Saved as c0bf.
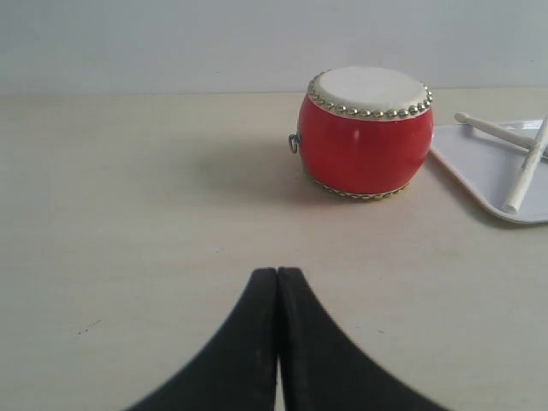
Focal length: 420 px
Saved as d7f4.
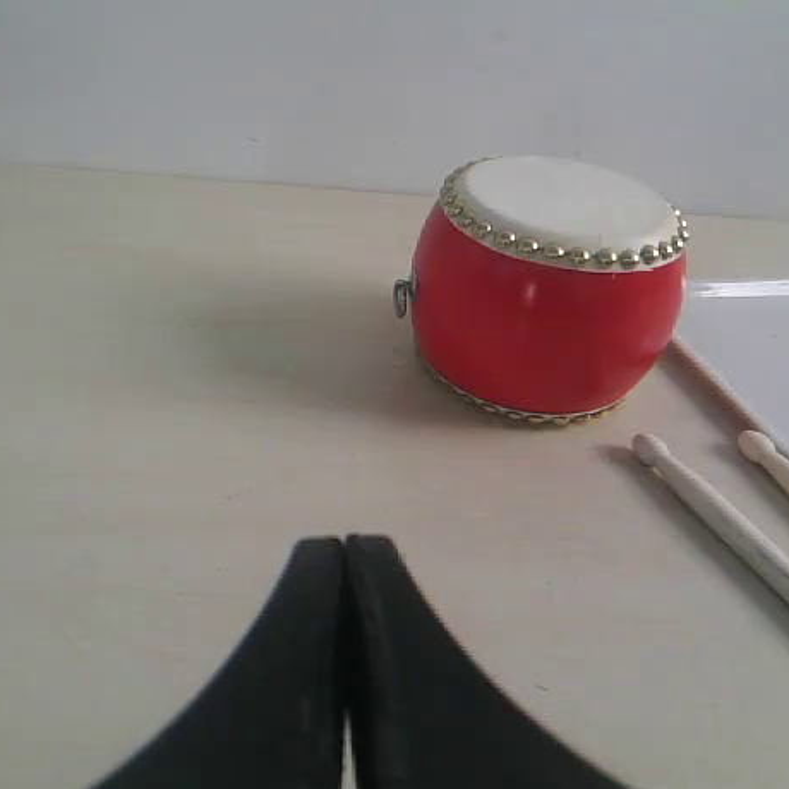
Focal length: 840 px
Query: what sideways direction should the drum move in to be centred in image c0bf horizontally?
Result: Left.
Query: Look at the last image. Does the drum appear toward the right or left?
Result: Right.
